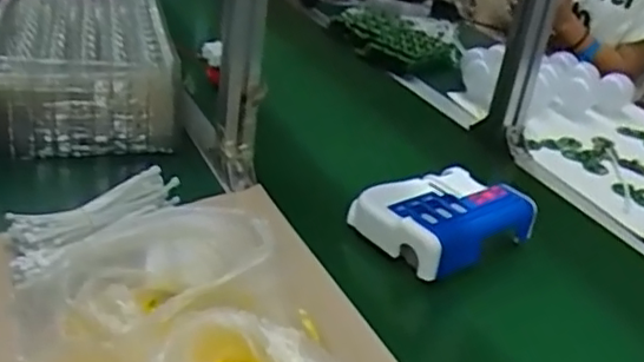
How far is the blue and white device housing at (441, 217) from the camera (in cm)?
82.1
